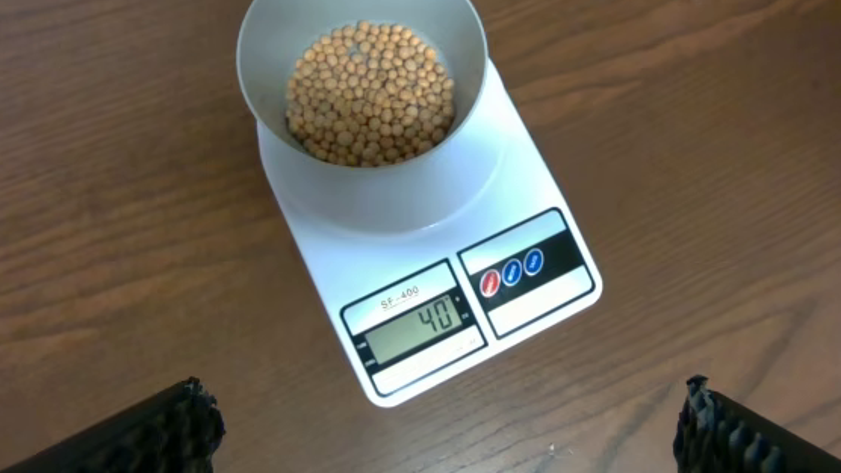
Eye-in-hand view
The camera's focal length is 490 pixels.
jaw tips to the white scale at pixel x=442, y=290 forward along the approach axis ... 17.0 cm.
claw tip to the display distance ... 18.4 cm.
TCP lateral offset to the white scale ... Left 0.5 cm.
